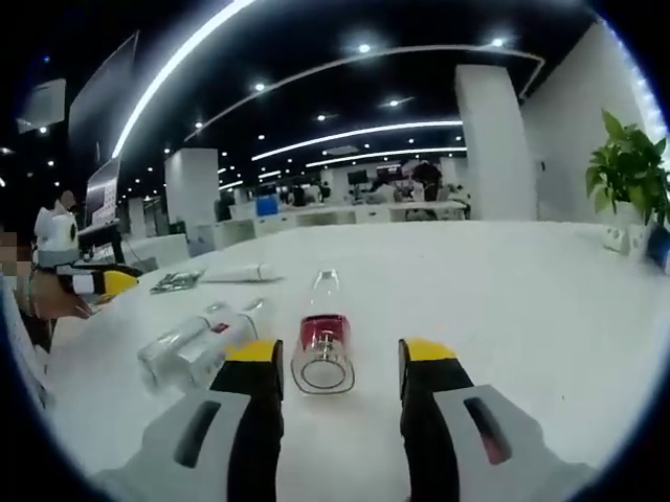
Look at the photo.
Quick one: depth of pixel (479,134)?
~185.8 cm
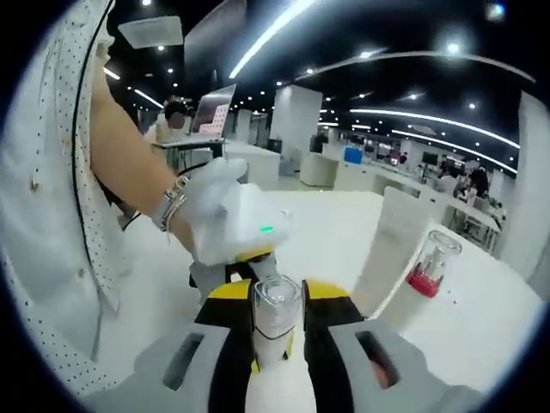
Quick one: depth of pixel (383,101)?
~371.0 cm
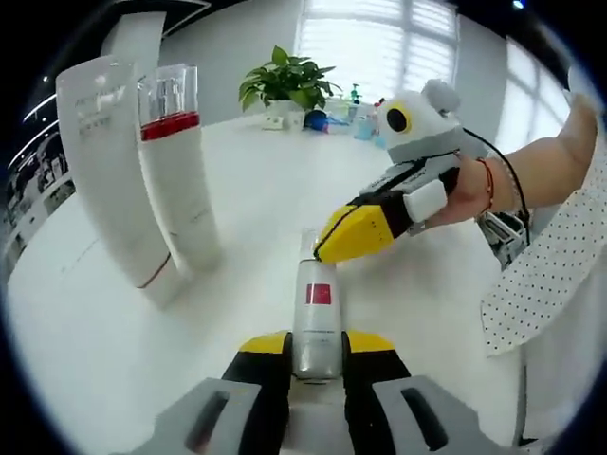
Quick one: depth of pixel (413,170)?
~14.8 cm
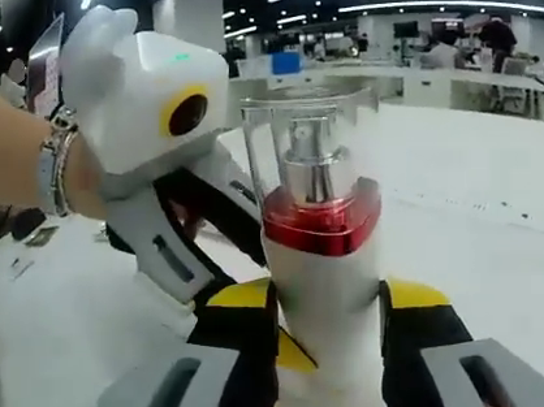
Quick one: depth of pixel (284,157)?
~8.5 cm
